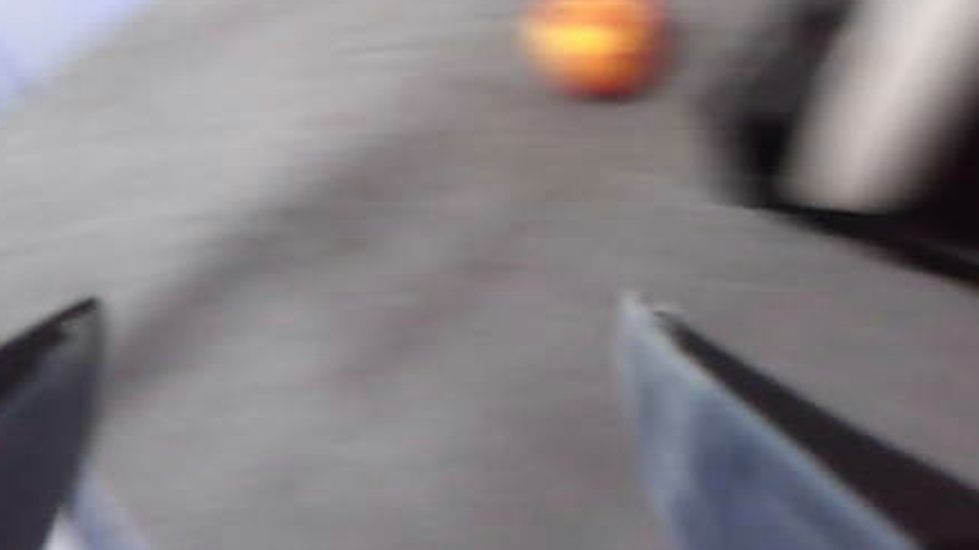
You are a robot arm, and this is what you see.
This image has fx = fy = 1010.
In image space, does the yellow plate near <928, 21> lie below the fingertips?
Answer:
no
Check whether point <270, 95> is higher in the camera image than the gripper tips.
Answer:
yes
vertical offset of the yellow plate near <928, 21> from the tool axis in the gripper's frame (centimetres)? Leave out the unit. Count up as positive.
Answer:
-2.8
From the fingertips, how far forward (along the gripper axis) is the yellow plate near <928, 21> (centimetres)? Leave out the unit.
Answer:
25.1
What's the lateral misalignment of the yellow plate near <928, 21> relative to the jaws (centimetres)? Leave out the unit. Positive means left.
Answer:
-20.3
